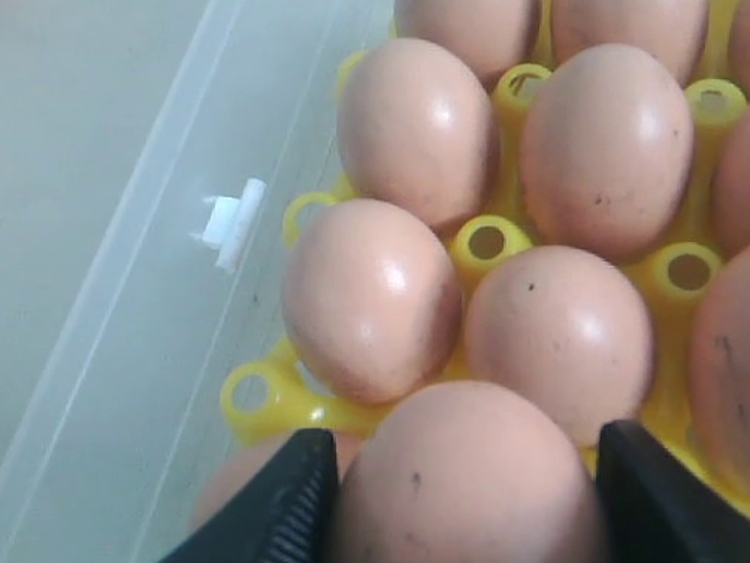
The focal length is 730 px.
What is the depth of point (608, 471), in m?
0.109
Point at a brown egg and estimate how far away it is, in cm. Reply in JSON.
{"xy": [469, 550], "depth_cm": 9.0}
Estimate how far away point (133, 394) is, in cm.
20.2
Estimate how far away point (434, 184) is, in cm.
17.7
